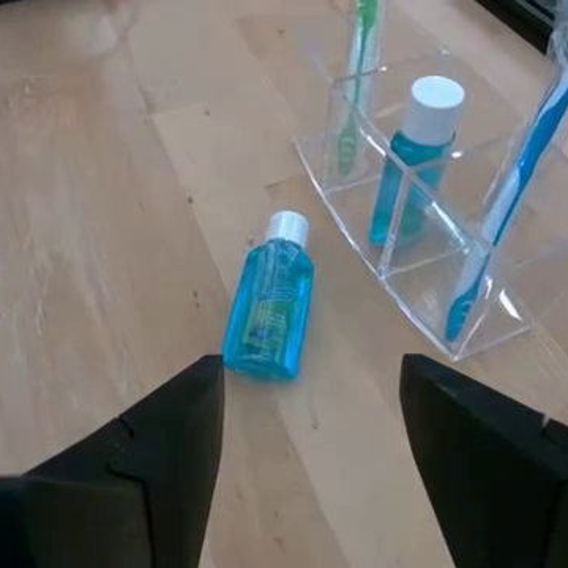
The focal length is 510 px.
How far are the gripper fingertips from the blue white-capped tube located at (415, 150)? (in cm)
15.4
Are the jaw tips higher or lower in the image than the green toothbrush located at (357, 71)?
lower
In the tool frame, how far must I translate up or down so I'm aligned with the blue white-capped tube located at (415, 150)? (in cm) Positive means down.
-3.3
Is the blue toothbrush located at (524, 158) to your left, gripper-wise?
no
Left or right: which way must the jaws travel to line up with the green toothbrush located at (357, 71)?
right
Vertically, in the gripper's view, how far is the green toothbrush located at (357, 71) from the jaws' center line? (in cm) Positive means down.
-6.9
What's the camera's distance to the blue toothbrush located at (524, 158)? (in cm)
21.4
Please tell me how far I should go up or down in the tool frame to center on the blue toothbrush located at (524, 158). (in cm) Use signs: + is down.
-3.1
